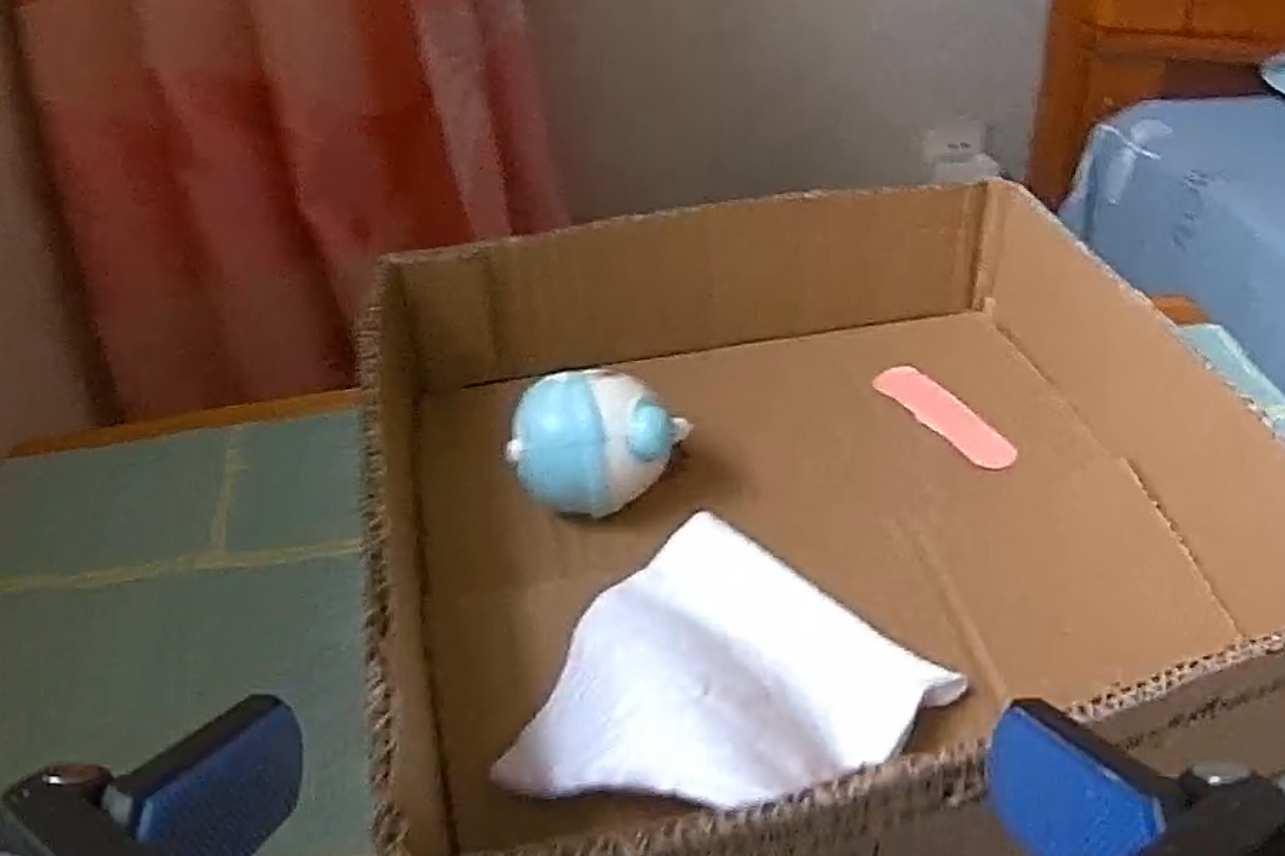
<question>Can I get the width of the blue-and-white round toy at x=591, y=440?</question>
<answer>4.7 cm</answer>
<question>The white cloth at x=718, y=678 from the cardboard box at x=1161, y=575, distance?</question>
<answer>15.4 cm</answer>
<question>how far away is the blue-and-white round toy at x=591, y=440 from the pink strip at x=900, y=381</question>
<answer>14.0 cm</answer>
